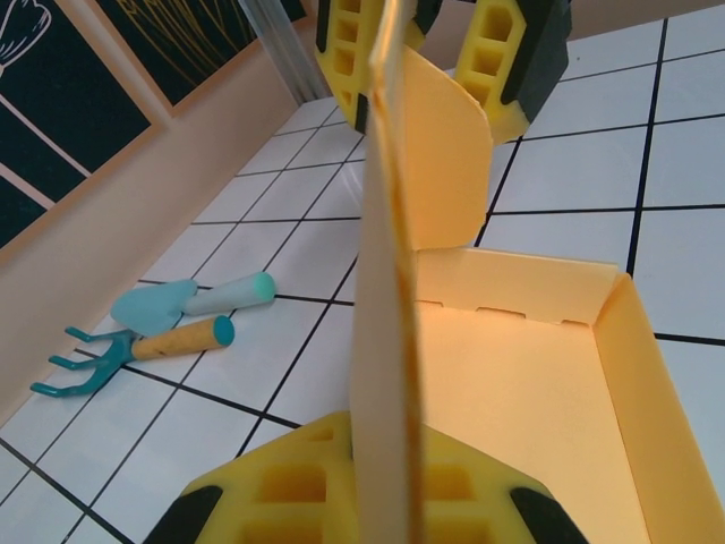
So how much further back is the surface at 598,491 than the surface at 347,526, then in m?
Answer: 0.124
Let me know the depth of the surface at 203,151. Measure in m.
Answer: 0.634
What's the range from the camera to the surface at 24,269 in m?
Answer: 0.468
